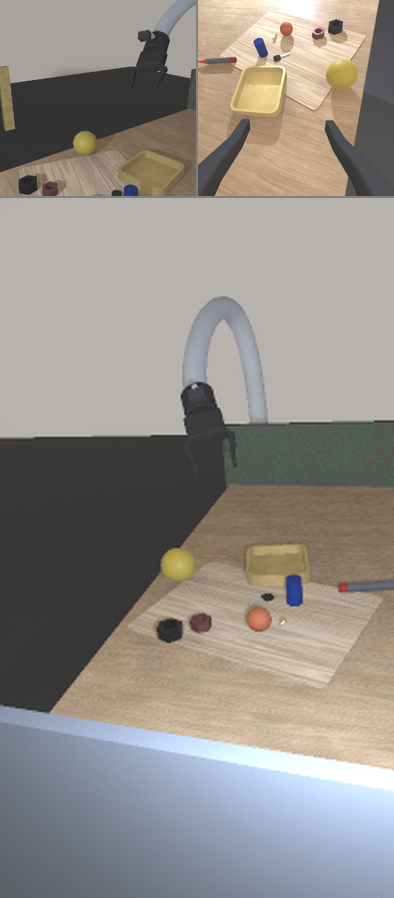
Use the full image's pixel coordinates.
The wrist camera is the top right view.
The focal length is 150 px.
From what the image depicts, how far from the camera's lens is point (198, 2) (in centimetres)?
65.8

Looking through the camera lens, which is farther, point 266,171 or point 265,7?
point 265,7

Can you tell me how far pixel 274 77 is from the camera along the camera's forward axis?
381 mm

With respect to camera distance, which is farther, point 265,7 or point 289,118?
point 265,7

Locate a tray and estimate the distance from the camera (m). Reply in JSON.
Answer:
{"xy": [260, 91], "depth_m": 0.365}

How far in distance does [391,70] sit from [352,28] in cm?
109.9

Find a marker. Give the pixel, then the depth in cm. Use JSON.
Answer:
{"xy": [219, 60], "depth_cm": 42.2}

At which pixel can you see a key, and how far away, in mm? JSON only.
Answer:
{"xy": [278, 57], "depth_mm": 415}

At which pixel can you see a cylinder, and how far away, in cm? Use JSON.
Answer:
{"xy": [261, 47], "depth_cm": 39.5}

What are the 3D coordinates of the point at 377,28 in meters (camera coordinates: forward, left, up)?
(1.588, -0.850, 0.727)

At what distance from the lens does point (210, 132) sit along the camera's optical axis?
0.330 m

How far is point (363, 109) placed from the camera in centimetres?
117.6

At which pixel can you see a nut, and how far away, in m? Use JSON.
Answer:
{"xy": [318, 35], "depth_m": 0.422}

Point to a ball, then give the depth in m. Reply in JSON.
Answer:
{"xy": [342, 74], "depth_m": 0.293}

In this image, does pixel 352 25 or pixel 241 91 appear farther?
pixel 352 25

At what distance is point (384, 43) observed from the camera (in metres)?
1.481

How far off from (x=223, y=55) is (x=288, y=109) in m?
0.293

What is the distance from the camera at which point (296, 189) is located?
0.851 ft

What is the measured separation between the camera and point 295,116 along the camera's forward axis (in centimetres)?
32.7

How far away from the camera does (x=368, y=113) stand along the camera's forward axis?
1.155m

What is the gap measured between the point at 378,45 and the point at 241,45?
1.445 m

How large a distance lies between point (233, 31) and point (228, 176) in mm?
469

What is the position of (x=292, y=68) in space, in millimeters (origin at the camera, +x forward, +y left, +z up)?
(393, 11, 79)
